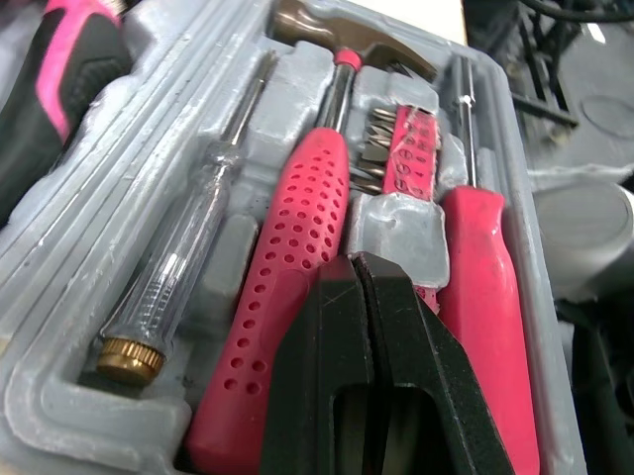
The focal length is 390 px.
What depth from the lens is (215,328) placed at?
0.313 feet

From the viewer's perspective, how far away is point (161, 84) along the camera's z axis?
0.385 ft

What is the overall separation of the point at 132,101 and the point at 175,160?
0.02 meters

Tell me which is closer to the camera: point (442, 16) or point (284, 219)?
point (284, 219)

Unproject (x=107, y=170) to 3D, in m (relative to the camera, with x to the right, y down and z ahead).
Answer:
(-0.052, -0.016, 0.096)

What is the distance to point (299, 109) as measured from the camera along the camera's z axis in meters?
0.13

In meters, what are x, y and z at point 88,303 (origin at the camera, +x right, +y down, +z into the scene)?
(-0.048, 0.014, 0.081)

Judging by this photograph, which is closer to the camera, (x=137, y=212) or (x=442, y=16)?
(x=137, y=212)

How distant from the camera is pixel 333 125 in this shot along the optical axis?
0.13m

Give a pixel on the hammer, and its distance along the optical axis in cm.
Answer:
(308, 217), 10.4 cm

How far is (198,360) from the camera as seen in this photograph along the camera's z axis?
3.59 inches

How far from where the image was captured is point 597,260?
26.1cm

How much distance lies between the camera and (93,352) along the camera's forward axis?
7.9 cm

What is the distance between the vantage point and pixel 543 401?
0.10 m

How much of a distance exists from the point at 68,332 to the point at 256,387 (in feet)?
0.13

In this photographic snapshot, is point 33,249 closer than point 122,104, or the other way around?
point 33,249

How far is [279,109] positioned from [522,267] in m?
0.09

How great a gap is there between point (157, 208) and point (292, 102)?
6.1 cm
